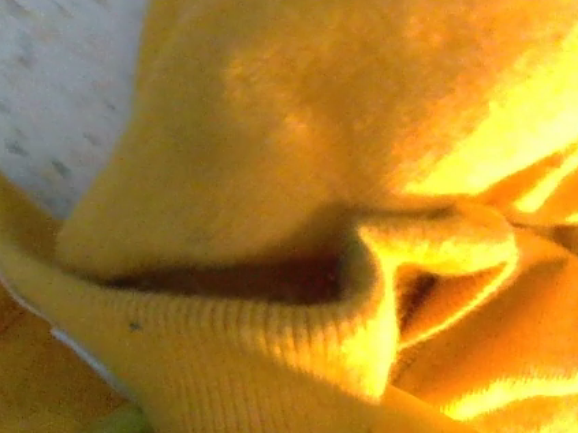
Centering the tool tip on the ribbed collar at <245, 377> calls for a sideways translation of 0.4 cm left.
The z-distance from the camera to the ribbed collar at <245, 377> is 5.8 cm.
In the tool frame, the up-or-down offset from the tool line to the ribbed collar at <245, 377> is 2.9 cm up.
